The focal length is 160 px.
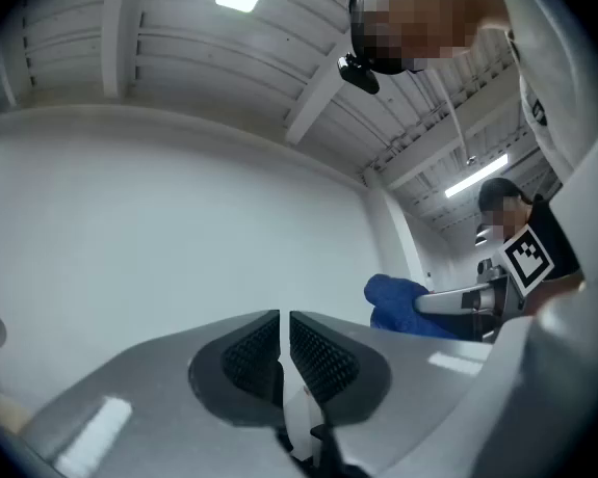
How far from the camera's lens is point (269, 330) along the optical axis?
88 millimetres

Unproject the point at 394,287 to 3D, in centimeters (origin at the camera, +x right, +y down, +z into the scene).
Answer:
(13.7, 6.8, 20.2)

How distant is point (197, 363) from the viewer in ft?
0.148

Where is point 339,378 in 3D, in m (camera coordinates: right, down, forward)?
(0.021, 0.070, 0.062)

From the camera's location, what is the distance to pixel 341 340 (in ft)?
0.227

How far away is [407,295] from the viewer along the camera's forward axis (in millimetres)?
188

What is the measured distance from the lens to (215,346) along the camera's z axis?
0.187ft

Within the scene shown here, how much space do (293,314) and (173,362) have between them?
0.240ft

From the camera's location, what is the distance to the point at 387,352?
0.057 meters

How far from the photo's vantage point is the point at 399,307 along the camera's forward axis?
18.2 centimetres

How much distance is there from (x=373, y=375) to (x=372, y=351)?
1.5 centimetres

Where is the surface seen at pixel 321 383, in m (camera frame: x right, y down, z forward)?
(0.015, 0.087, 0.074)

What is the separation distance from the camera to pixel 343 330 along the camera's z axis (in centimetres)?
7.8

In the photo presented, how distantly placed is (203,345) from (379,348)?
81 millimetres

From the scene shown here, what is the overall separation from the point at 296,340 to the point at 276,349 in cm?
1.6

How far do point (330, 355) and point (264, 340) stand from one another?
0.039 m

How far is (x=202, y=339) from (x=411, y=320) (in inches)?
8.84

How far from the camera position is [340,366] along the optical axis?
2.47 inches
